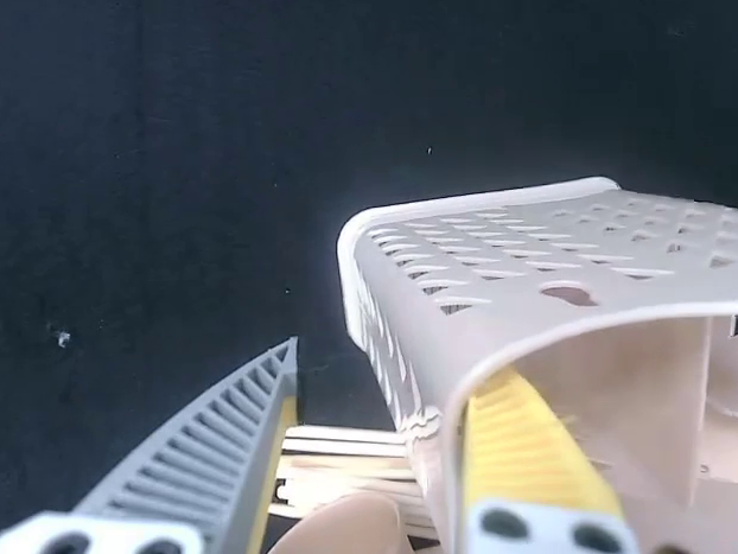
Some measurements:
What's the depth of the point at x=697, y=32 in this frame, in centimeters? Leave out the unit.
28.1
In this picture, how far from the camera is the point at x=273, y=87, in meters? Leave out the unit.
0.273
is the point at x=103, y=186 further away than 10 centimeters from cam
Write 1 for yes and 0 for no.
1
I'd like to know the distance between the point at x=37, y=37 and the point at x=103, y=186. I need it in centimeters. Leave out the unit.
8.6
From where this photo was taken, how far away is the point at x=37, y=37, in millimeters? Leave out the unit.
272
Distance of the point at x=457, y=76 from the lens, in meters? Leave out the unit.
0.276
